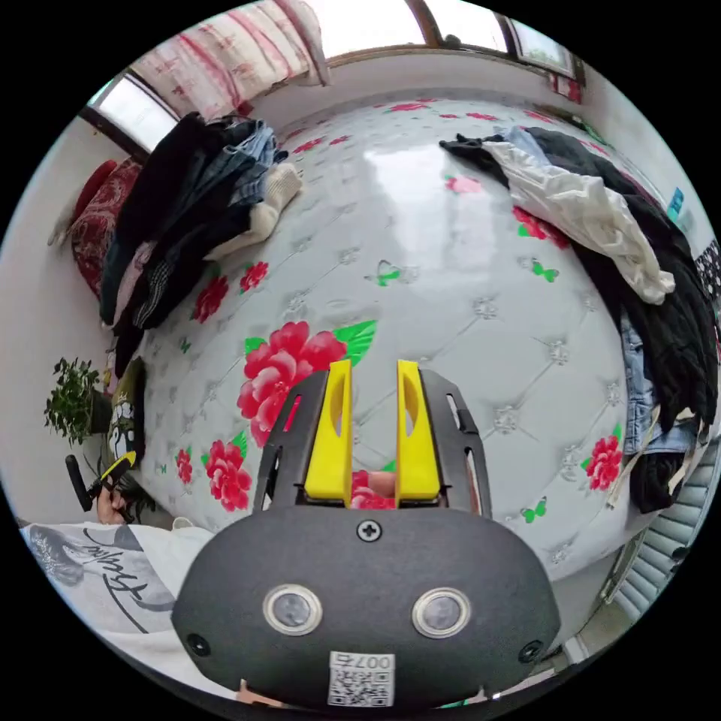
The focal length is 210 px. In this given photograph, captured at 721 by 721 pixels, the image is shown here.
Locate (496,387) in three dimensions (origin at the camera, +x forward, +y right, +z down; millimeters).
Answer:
(249, 181, 23)

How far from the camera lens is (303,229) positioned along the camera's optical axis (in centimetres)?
43.8

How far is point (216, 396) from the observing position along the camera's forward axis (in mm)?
393

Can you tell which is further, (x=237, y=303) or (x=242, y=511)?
(x=237, y=303)

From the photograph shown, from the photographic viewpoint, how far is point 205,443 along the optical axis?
0.375 meters

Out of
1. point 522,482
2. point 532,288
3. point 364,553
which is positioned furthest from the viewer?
point 532,288

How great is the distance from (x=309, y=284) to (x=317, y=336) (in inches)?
4.69

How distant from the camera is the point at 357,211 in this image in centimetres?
40.0

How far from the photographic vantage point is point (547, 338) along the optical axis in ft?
0.778

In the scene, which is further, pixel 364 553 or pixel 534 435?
pixel 534 435

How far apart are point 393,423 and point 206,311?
0.573 metres

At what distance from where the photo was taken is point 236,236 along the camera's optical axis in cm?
43.3

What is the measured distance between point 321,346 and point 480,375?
24.4 centimetres

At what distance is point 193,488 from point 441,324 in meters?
0.625

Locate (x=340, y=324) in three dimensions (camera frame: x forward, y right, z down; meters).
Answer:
(0.339, -0.034, -0.076)

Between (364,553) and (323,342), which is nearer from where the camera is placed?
(364,553)

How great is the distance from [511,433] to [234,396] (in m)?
0.473

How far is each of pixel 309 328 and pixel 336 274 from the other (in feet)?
0.378

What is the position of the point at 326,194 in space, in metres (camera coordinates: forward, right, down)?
(0.456, -0.096, -0.478)

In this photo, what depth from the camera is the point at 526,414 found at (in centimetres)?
22.8

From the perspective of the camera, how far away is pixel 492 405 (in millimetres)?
246

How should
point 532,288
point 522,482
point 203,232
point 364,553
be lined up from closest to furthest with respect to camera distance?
point 364,553, point 522,482, point 532,288, point 203,232

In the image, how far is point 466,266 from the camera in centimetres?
29.8
